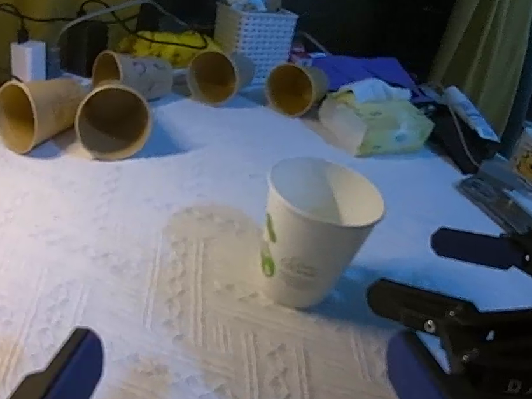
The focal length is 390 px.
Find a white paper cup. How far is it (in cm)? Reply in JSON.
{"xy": [309, 217], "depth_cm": 19.9}
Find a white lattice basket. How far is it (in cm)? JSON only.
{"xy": [263, 35], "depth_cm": 51.7}
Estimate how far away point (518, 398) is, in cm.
10.2
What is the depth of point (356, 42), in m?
1.108
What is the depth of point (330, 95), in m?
0.458
